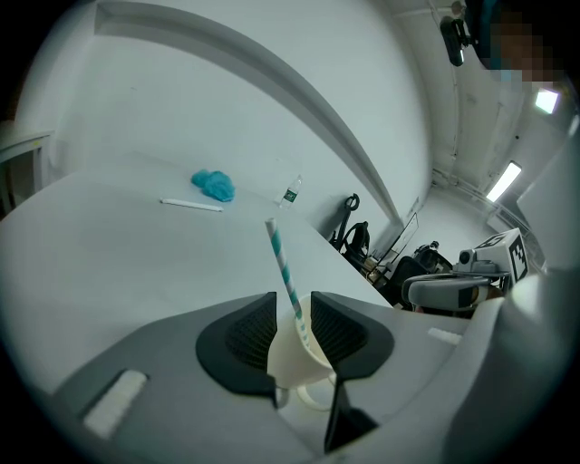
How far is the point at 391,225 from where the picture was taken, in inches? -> It's 107.3 inches away.
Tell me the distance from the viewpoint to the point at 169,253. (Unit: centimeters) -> Around 17.5 centimeters.
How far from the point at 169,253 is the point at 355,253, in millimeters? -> 1346 millimeters
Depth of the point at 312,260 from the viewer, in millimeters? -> Its depth is about 431 millimeters.
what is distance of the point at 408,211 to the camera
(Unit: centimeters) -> 253.6 centimeters from the camera.
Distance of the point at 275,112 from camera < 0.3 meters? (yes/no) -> No.
